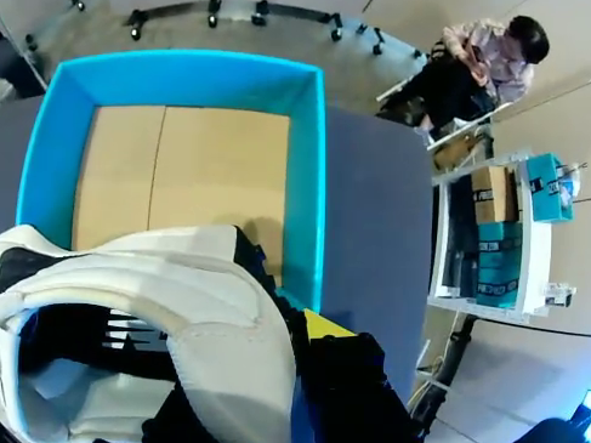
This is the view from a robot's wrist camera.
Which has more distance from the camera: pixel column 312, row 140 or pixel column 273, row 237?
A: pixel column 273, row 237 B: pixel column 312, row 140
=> A
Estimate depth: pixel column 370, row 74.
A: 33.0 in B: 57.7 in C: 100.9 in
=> B
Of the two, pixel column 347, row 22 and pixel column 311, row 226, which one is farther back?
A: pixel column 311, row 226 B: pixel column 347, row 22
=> B
